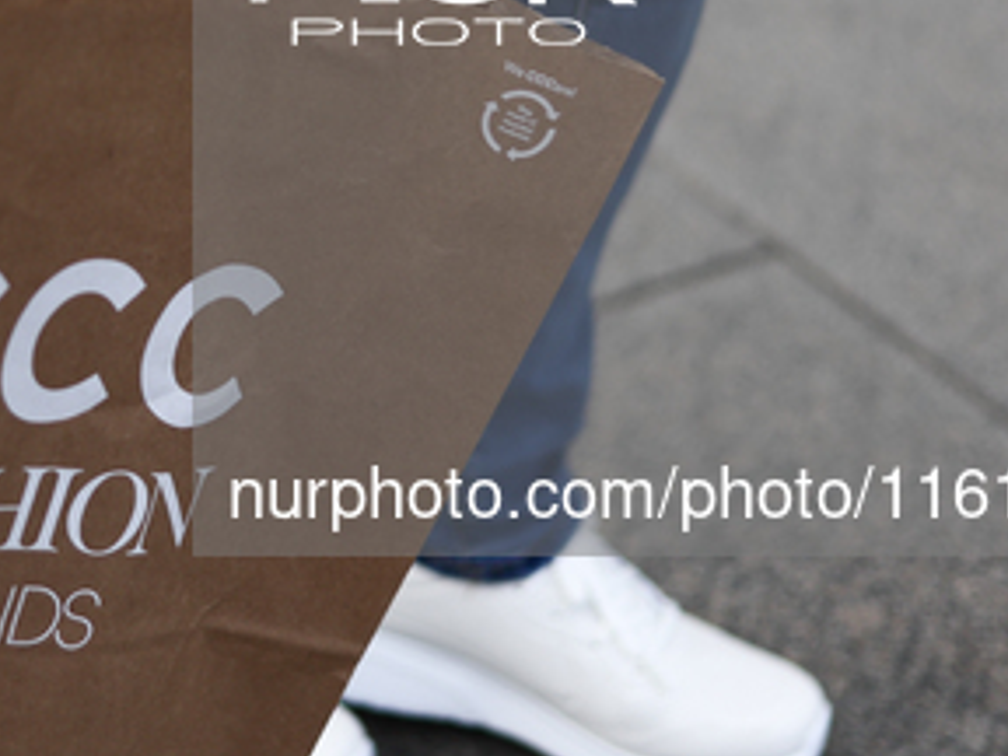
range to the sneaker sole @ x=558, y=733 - 57.5 in
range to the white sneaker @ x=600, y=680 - 56.7 in
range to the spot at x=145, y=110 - 42.2 in
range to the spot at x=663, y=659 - 57.1 in
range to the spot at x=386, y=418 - 45.4 in
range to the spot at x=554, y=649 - 56.8 in
